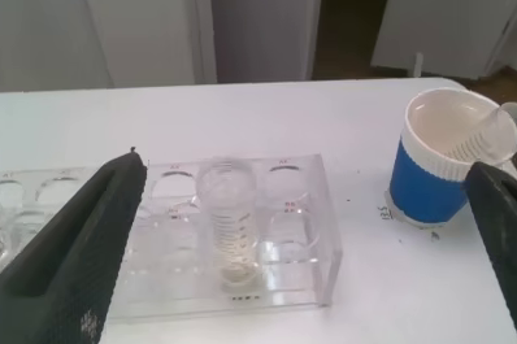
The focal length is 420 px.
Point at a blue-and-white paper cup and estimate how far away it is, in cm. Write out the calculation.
Location: (426, 196)
Opposite edges: (413, 224), (458, 88)
Size in the image = √((458 − 413)² + (224 − 88)²) = 143 px
Physical size ≈ 10.7 cm
Depth = focal length × physical size ÷ size in the image = 420 × 10.7 ÷ 143 = 31.4 cm
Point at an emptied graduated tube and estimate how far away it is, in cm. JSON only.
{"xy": [225, 186], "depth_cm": 21.4}
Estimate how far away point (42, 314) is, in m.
0.071
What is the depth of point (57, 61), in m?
1.187
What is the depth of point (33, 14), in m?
1.072
